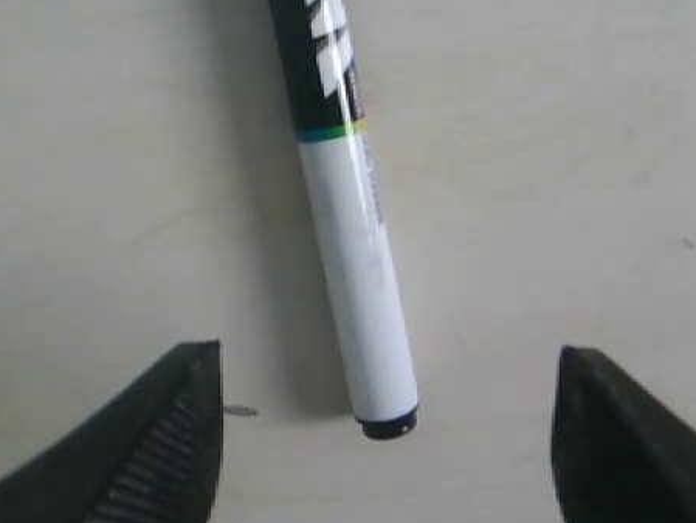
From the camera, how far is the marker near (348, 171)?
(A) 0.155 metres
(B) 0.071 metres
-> A
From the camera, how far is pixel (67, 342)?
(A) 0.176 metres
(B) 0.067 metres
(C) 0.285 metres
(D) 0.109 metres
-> A
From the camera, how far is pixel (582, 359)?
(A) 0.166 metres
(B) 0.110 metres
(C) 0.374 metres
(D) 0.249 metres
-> B
